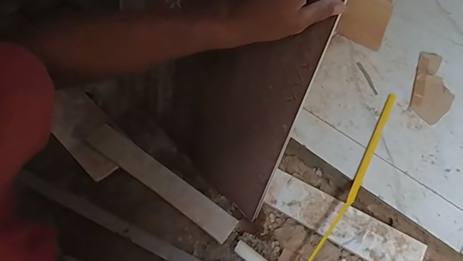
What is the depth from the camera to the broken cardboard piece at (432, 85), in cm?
90.7
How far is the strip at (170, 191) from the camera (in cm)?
78.2
